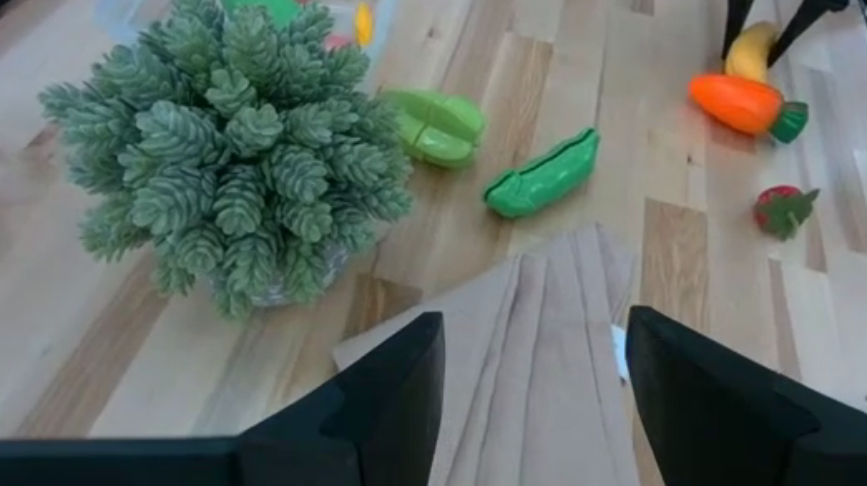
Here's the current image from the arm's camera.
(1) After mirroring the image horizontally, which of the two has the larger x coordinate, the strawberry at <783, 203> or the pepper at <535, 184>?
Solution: The pepper
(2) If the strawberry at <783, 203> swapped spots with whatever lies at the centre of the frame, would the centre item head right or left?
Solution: Right
